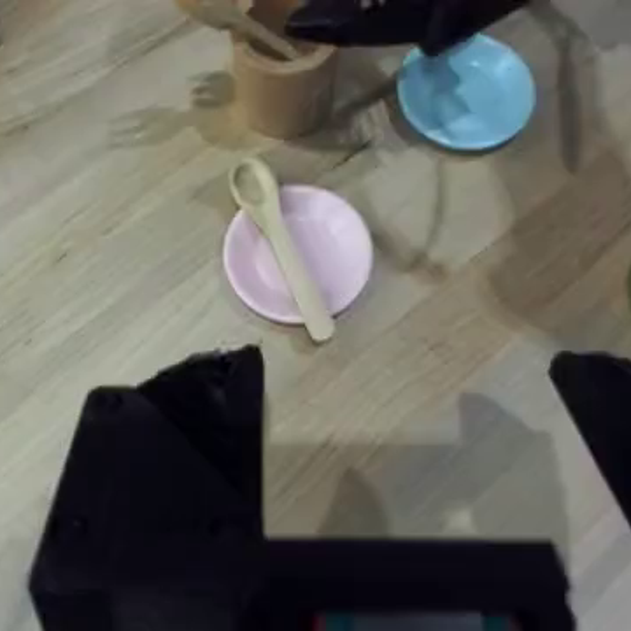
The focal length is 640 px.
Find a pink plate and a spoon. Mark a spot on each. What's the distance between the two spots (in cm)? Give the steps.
Pink plate: at (326, 263), depth ≈ 34.4 cm
Spoon: at (283, 249), depth ≈ 33.3 cm
Offset in the image plane ≈ 2.5 cm
Depth offset = 34.4 - 33.3 = 1.1 cm
Total distance = √(offset in the image plane² + depth offset²) = √(2.5² + 1.1²) = 2.7 cm
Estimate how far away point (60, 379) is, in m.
0.332
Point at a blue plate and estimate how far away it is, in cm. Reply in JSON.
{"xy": [467, 92], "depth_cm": 37.7}
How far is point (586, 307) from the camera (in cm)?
34.0
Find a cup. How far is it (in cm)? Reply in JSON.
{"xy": [279, 88], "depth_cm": 33.2}
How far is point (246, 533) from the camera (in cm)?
10.1
